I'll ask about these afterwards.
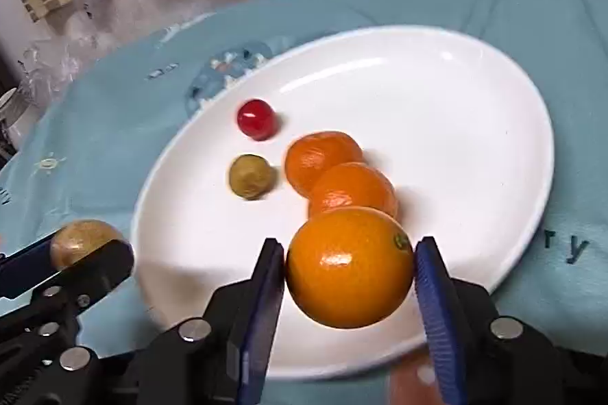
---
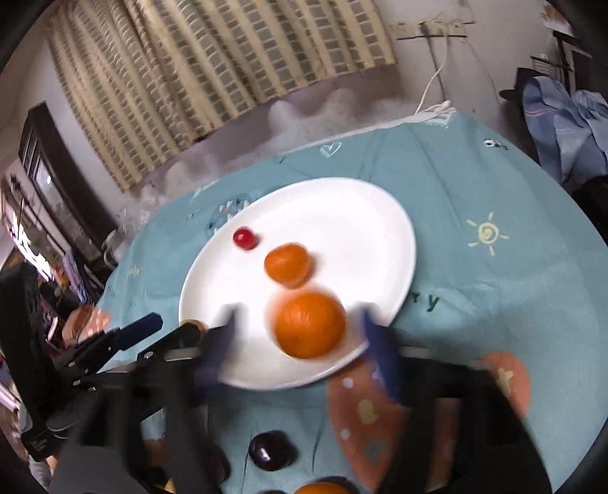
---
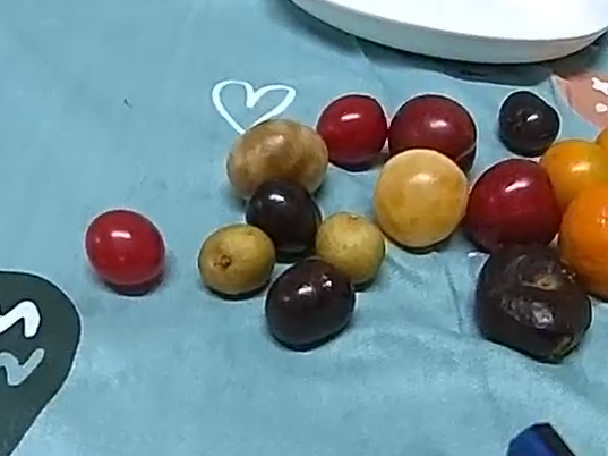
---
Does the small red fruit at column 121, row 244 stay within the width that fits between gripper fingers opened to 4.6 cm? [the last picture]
yes
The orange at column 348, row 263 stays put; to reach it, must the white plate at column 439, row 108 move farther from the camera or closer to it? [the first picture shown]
closer
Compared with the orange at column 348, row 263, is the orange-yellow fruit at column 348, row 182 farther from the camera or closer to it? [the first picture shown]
farther
